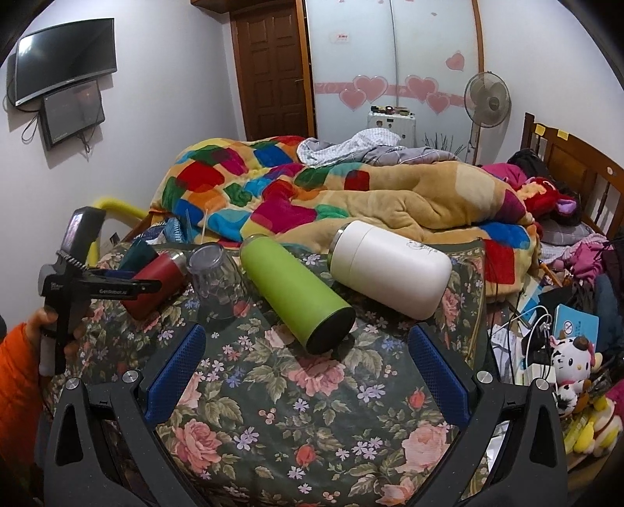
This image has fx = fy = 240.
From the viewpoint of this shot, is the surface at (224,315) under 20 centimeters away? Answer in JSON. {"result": false}
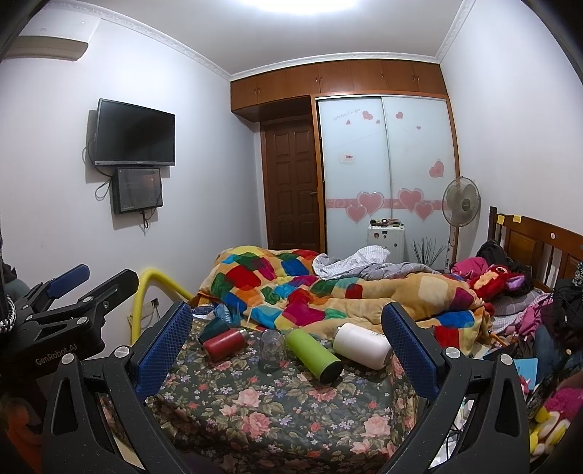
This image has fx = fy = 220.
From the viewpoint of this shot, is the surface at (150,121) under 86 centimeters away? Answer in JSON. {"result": false}
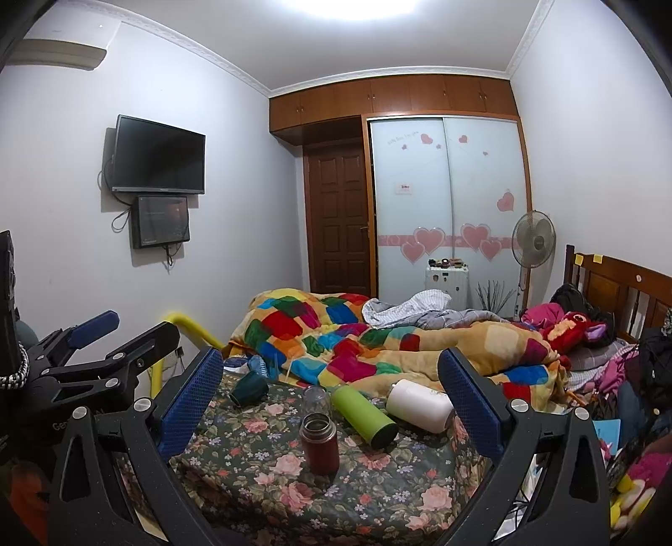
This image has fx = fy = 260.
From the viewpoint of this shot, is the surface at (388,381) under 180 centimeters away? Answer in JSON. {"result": true}
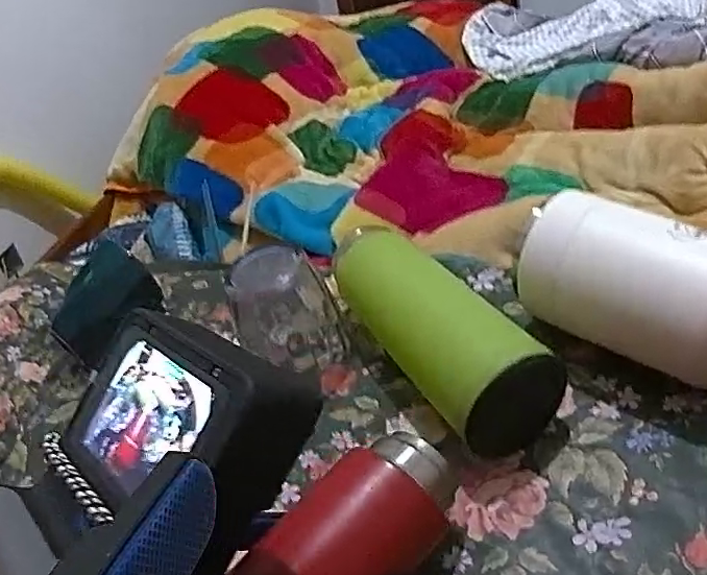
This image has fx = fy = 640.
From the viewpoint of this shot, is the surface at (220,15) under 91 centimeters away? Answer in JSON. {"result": false}
